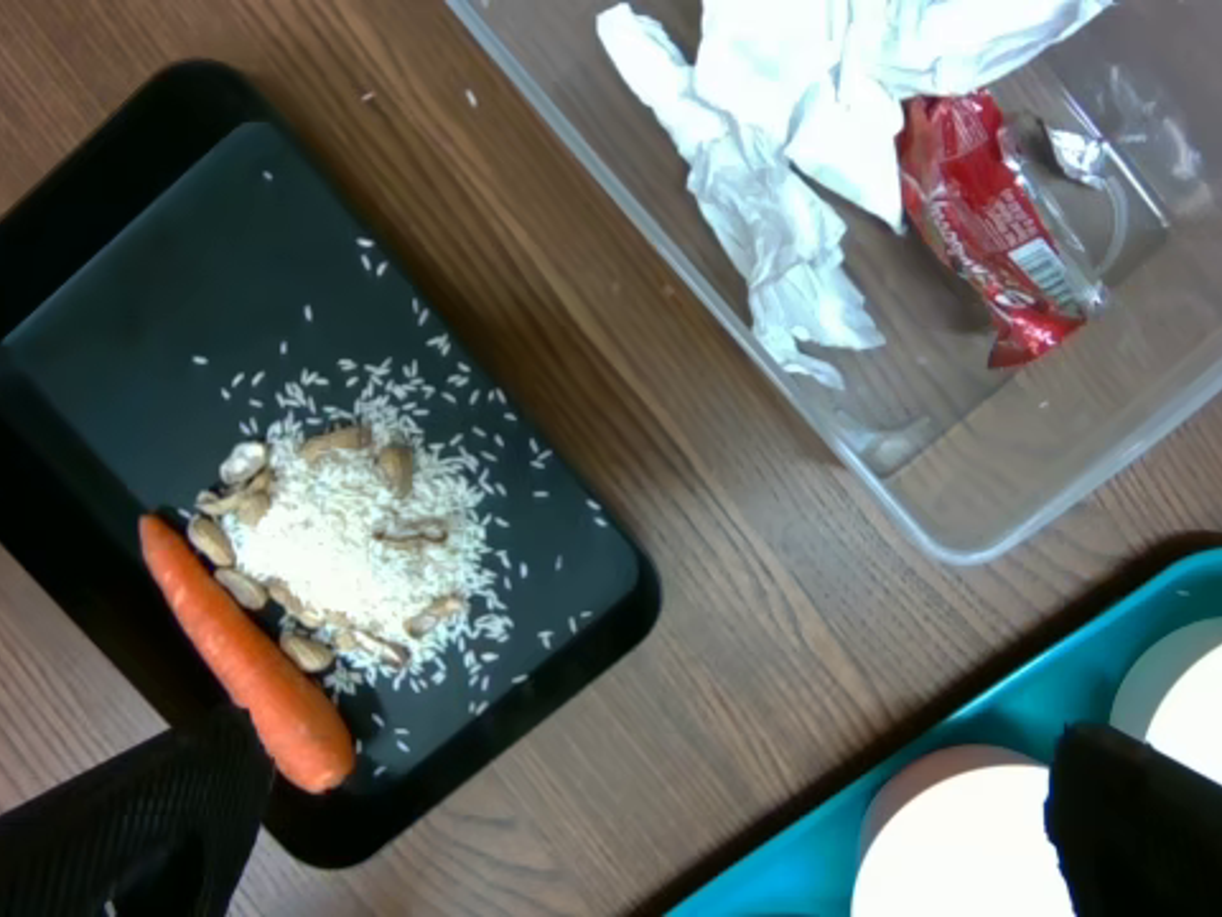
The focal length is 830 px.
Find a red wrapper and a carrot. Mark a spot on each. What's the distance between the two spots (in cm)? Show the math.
Red wrapper: at (971, 205), depth ≈ 31.0 cm
Carrot: at (304, 734), depth ≈ 32.6 cm
Gap across the image ≈ 32.9 cm
Depth gap = 32.6 - 31.0 = 1.6 cm
Total distance = sqrt(gap across the image^2 + depth gap^2) = sqrt(32.9^2 + 1.6^2) = 32.9 cm
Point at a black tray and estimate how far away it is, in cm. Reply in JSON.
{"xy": [161, 258], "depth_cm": 33.1}
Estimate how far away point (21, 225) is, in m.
0.302
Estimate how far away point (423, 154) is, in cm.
32.9
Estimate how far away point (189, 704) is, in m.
0.321
